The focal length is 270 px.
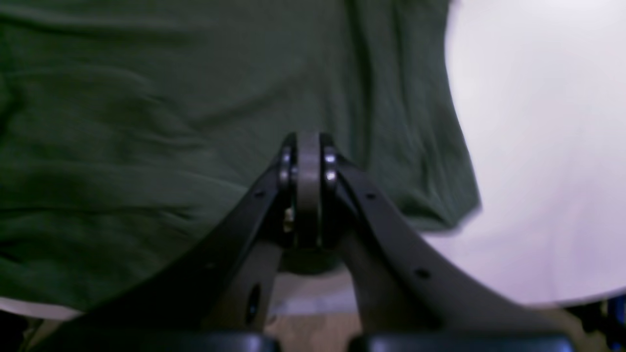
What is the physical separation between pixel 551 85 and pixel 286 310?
0.861ft

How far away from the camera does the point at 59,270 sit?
18.4cm

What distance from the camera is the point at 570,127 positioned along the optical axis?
20.5 cm

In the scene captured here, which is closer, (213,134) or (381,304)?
(381,304)

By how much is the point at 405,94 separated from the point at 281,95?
0.291 feet

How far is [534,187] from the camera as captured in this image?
205mm

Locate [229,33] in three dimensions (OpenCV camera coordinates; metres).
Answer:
(-0.059, -0.100, 0.186)

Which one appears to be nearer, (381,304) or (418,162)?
(381,304)

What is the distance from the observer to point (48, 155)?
0.587 feet

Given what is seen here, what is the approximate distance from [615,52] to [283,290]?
314mm

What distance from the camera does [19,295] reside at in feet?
0.599

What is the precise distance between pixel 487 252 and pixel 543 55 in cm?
15.5

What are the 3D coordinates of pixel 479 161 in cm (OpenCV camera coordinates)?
(12.5, -1.2, 20.2)

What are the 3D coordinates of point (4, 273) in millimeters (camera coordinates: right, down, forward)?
(-215, 68, 182)

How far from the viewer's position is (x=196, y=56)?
185mm

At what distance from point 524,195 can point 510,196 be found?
0.037ft

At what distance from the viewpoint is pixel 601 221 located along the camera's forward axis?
210 mm

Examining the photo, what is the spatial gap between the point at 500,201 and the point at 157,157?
0.253 meters

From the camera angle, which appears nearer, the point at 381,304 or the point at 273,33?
the point at 381,304

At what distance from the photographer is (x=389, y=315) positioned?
0.203 feet

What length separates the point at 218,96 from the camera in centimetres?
18.6
